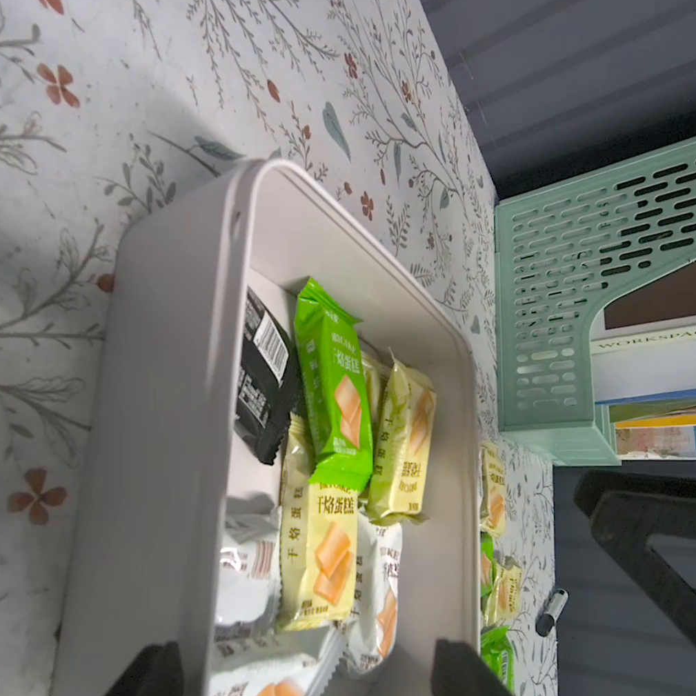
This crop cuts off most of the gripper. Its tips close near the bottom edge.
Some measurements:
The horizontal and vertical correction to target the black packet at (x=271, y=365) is 1.1 centimeters to the left and 1.5 centimeters up.
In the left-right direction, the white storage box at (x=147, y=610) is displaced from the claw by 3.6 centimeters to the left.
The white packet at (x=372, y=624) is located 13.9 centimeters from the end effector's fingertips.
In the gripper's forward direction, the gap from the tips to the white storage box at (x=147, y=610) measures 1.4 centimeters.
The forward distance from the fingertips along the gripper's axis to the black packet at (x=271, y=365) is 11.5 centimeters.
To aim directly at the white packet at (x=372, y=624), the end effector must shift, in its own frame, down.
